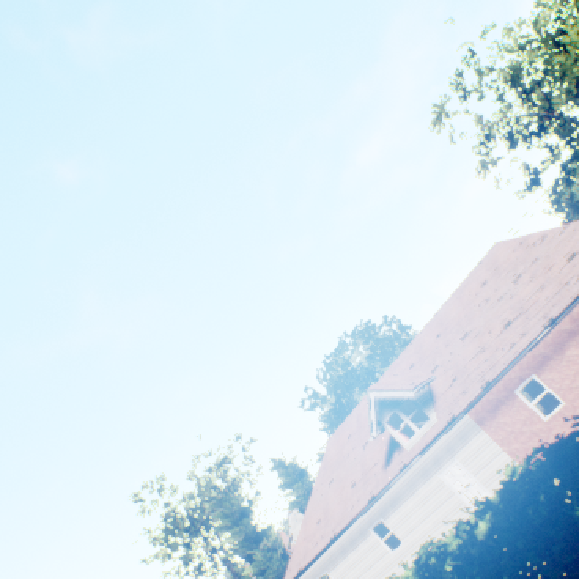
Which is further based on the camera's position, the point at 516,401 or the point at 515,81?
the point at 515,81

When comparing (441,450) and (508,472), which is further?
(441,450)

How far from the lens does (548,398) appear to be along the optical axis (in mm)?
26569

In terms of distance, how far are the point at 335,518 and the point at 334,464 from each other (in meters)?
3.56

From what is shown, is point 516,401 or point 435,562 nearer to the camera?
point 435,562

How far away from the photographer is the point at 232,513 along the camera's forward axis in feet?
99.5

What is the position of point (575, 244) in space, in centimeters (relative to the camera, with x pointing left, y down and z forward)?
(-1073, -164, 1814)

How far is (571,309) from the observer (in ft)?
54.8

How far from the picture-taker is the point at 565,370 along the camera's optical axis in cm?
1721

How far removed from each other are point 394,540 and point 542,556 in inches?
1191

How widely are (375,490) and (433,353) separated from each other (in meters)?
7.10

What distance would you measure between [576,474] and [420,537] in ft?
59.8

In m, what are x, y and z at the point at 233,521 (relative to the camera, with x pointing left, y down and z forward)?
(3.39, 14.51, 30.14)

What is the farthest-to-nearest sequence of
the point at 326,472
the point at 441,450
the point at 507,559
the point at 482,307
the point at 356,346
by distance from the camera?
1. the point at 356,346
2. the point at 326,472
3. the point at 482,307
4. the point at 441,450
5. the point at 507,559

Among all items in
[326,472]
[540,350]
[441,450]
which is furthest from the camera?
[326,472]

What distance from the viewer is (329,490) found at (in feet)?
86.5

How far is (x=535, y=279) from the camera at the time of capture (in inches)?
757

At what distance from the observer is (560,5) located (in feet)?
96.5

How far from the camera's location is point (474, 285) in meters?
23.2

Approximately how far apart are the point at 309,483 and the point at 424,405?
56.3 feet

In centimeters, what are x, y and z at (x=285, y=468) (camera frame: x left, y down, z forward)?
(18, 1349, 3646)

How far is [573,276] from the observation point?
17349mm

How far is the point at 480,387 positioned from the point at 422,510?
21.4 feet
